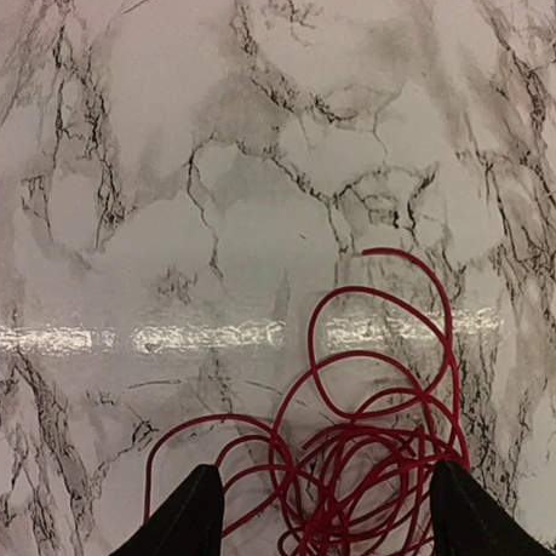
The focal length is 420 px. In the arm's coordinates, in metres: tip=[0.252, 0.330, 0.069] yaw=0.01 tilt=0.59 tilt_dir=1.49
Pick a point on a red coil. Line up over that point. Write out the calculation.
Red coil: at (340, 534)
Where the gripper would land: (318, 432)
Error right in the picture ≈ 0.009 m
Error up in the picture ≈ -0.044 m
Picture right, in the arm's axes = (cos(yaw), sin(yaw)) = (cos(0.01), sin(0.01)) = (1.000, 0.010)
Picture up, in the arm's axes = (-sin(yaw), cos(yaw)) = (-0.010, 1.000)
Move = error right × picture right + error up × picture up = 0.009 × (1.000, 0.010) + (-0.044) × (-0.010, 1.000) = (0.009, -0.044) m
Target = tip + move = (0.252, 0.330) + (0.009, -0.044) = (0.261, 0.286) m
Distance to move = √(0.009² + (-0.044)²) = 0.045 m
Lined up before the move (within 0.02 m)? 0.045 ≥ 0.02, so no
